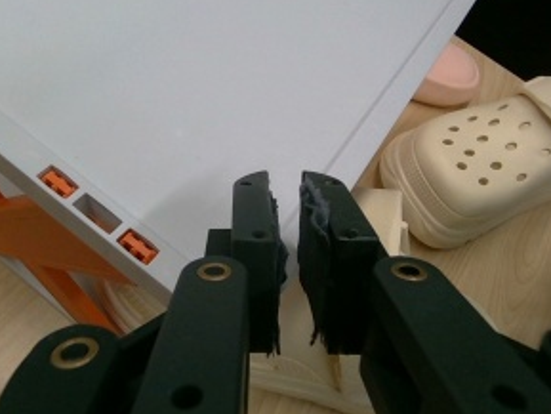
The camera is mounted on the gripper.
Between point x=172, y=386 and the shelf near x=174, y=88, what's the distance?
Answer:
10.2 centimetres
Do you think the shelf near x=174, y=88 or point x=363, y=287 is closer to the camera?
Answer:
Point x=363, y=287
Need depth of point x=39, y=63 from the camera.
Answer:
11.8 centimetres
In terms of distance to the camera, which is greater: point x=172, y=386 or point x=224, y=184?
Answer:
Point x=224, y=184
